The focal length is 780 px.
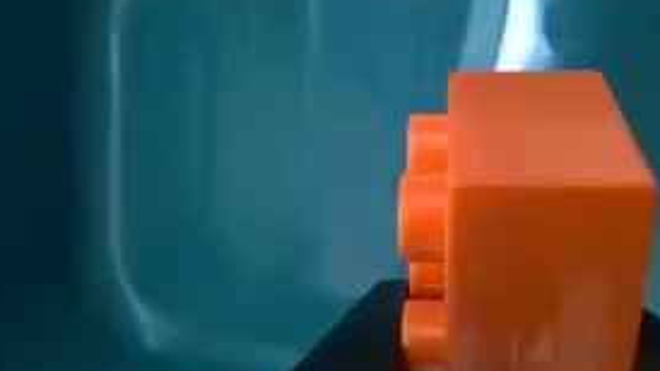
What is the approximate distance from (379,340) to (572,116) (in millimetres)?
31

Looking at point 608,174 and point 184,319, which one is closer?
point 608,174

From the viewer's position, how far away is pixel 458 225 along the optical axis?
0.225 feet

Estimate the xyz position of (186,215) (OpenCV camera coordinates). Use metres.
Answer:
(-0.037, 0.008, 0.213)

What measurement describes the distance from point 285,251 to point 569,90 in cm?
12.8

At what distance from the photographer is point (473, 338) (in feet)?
0.24

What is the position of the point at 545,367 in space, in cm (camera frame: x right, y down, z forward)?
(2.1, 1.7, 7.3)

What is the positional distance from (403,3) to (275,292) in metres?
0.08

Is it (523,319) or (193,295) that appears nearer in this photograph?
(523,319)

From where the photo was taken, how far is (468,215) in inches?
2.68

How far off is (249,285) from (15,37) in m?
0.08

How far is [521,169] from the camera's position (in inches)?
2.70

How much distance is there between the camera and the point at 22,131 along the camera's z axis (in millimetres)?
195

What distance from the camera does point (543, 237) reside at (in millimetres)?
67

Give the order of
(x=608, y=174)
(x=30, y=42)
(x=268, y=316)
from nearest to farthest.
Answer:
1. (x=608, y=174)
2. (x=30, y=42)
3. (x=268, y=316)

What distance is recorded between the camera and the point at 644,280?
0.07 meters

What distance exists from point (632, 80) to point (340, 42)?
0.07 metres

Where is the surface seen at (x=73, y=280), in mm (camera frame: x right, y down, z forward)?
(-67, 25, 216)

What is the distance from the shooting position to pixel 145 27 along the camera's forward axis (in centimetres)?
20.6

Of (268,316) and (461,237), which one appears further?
(268,316)

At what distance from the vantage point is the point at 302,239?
0.20m

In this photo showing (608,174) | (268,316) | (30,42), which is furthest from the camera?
(268,316)

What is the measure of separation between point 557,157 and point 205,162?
0.15 m
